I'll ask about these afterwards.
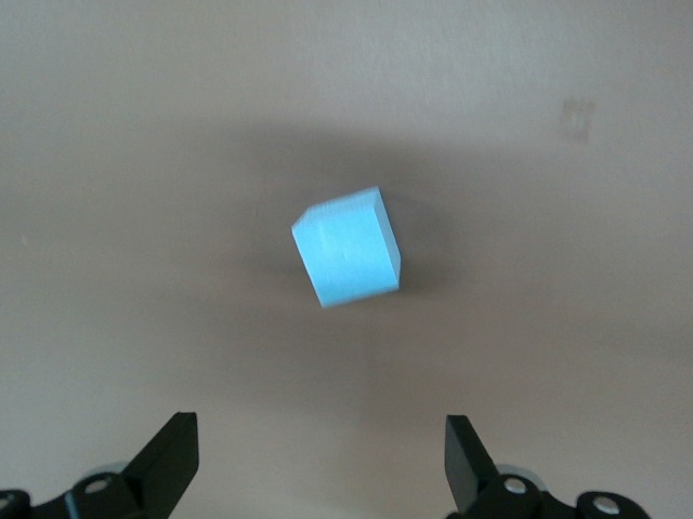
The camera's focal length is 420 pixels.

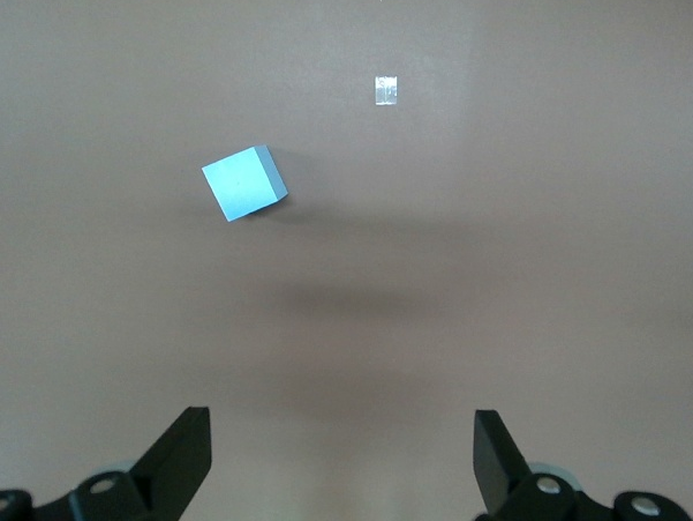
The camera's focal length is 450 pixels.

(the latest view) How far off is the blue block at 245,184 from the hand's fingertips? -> I'd put it at 35.2 centimeters.
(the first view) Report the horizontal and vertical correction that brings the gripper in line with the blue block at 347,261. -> 0.8 centimeters to the right and 5.3 centimeters up, then it's aligned.
